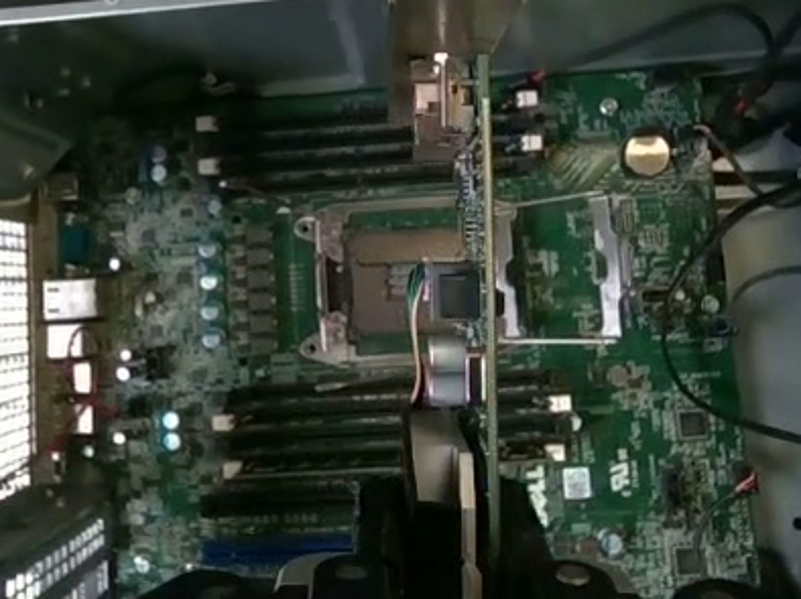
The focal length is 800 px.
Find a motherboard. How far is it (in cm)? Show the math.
Pixel: (289, 254)
Edge pixels: (104, 362), (658, 337)
Apparent span = √((658 - 104)² + (362 - 337)²) = 555 px
Real span ≈ 25.5 cm
Distance from the camera = focal length × real span / apparent span = 800 × 25.5 / 555 = 36.8 cm
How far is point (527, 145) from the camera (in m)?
0.356
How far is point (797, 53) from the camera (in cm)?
33.8
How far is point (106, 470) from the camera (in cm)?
37.0
